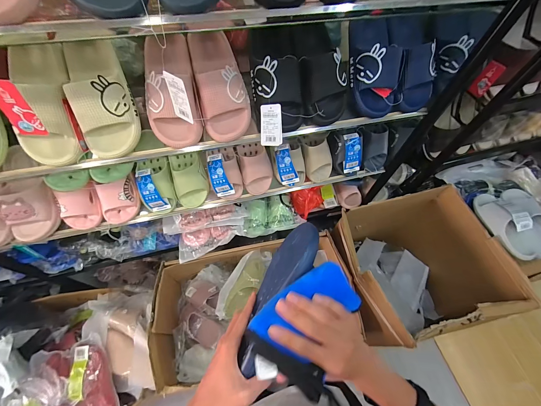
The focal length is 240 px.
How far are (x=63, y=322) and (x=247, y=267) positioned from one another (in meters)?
0.762

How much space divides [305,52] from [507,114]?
32.60 inches

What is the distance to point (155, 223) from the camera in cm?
92.6

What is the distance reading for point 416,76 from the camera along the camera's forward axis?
0.612m

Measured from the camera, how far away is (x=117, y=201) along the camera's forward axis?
2.304ft

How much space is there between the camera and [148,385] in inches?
33.99

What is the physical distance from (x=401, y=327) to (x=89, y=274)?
1.327 meters

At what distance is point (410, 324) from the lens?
1032mm

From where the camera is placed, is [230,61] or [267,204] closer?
[230,61]

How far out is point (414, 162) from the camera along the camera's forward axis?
1048 millimetres

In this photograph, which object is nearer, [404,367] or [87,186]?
[87,186]

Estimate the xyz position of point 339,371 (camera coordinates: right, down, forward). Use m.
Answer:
(0.085, 0.205, 0.296)

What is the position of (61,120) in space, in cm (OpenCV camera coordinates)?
(-41.5, -16.4, 48.2)

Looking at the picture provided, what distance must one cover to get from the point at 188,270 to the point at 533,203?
134.1 centimetres

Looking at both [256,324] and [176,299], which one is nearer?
[256,324]

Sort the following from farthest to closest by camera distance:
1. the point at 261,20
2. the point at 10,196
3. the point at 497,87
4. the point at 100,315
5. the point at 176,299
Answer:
the point at 176,299 > the point at 100,315 > the point at 497,87 > the point at 10,196 > the point at 261,20

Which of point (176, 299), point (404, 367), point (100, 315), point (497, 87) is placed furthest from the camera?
point (404, 367)

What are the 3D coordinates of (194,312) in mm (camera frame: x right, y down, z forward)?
(-307, 442, 981)

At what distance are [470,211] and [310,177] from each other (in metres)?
0.643

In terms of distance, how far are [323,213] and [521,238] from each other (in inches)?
27.04

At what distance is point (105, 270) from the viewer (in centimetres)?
119.2

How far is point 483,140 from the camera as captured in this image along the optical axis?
0.971 metres

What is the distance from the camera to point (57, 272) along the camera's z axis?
2.879ft
